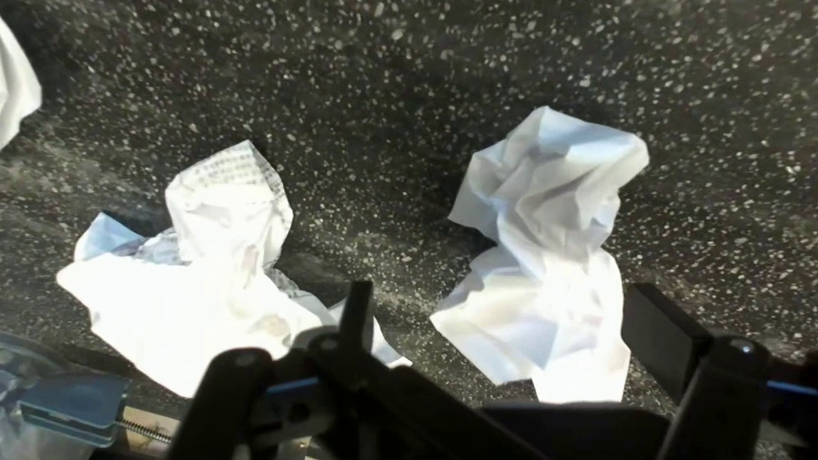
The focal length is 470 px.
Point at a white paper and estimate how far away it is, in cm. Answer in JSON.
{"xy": [529, 317], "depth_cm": 18.8}
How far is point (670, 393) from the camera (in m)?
0.134
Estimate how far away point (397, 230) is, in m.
0.229
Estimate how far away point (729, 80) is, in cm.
16.0
